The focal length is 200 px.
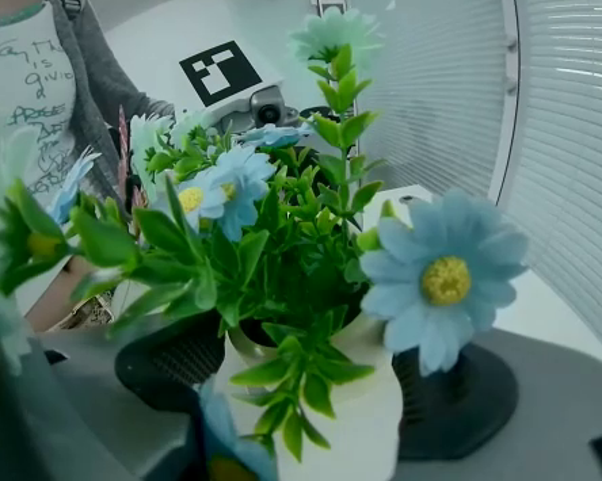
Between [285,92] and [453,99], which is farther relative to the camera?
[285,92]

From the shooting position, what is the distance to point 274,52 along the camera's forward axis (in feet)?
5.051

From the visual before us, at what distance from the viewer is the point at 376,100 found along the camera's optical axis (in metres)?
0.899

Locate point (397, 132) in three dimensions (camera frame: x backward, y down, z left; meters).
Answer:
(-0.812, -0.495, -0.453)

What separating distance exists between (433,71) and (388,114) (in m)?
0.385

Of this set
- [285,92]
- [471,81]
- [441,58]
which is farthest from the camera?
[285,92]

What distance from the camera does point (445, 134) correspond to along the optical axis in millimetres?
531

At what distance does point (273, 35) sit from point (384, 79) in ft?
5.213

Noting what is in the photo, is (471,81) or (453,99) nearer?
(471,81)

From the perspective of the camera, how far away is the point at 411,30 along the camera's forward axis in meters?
0.447

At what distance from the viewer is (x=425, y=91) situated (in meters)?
0.540

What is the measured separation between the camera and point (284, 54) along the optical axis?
156.6 cm

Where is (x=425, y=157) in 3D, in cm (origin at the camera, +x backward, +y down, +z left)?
(-68.1, -31.1, -48.6)

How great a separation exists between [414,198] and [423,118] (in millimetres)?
349

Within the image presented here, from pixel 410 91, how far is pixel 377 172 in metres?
0.579

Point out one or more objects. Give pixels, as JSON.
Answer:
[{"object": "pot", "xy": [342, 441]}]

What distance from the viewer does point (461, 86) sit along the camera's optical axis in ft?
1.267

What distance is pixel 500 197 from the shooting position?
1.264 feet
